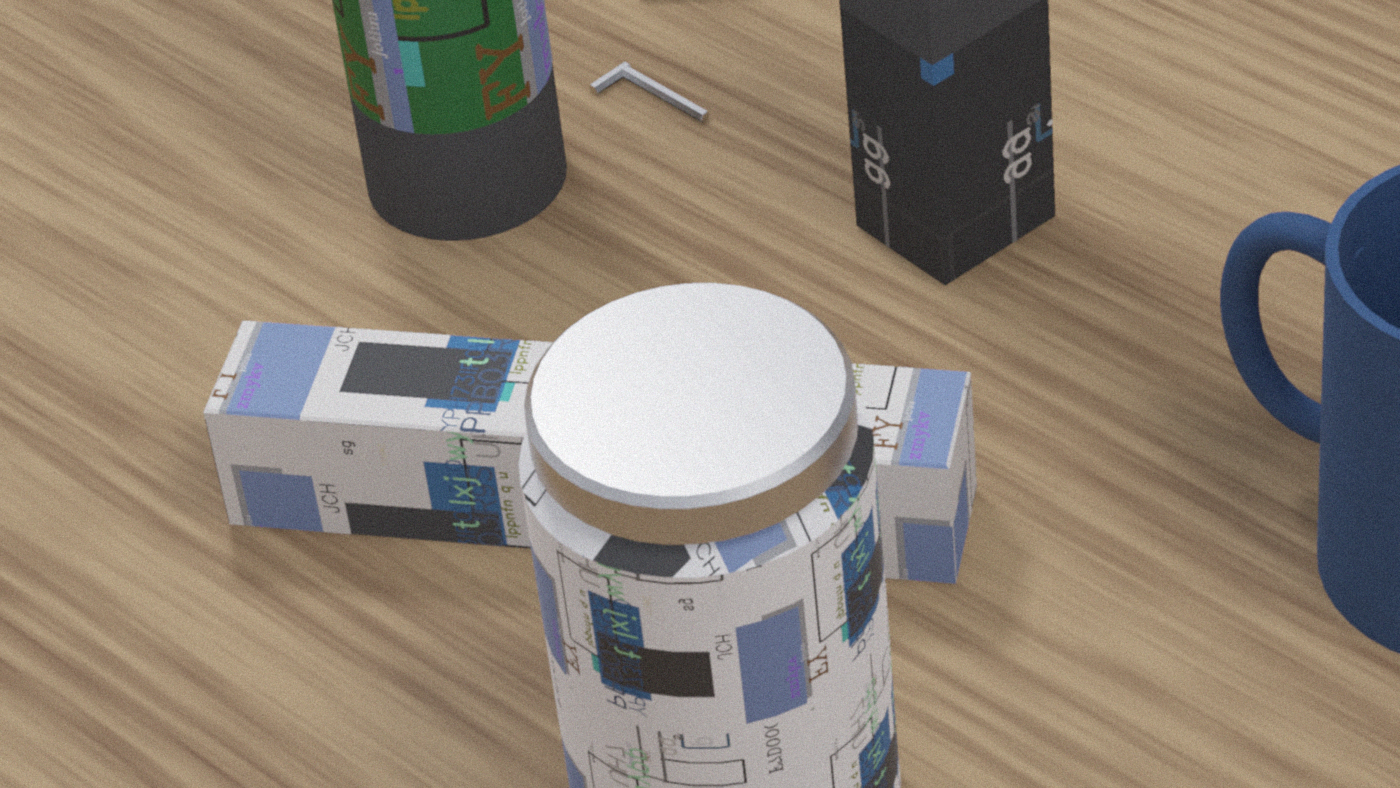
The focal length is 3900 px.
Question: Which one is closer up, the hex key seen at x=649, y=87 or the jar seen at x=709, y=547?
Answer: jar

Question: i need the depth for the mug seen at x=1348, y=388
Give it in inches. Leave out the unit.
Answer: 37.3

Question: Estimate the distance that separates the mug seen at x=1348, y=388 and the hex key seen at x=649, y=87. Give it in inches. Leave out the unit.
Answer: 12.1

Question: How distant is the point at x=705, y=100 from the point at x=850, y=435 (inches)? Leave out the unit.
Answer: 12.9

